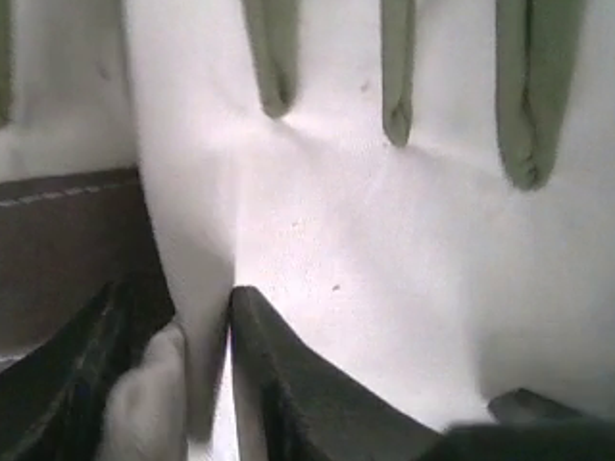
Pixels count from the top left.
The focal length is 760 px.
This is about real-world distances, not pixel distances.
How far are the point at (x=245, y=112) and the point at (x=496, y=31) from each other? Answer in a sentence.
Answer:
The distance of the point at (x=245, y=112) from the point at (x=496, y=31) is about 7.2 cm.
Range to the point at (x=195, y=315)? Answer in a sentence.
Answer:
From the viewpoint of this photo, the point at (x=195, y=315) is 15.4 cm away.
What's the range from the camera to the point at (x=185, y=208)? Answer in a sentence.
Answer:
Measured from the camera, the point at (x=185, y=208) is 15.3 cm away.
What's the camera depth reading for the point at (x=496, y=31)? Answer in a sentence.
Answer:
The z-distance from the camera to the point at (x=496, y=31) is 19.2 cm.
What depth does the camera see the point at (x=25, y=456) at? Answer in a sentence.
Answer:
The z-distance from the camera to the point at (x=25, y=456) is 6.4 cm.
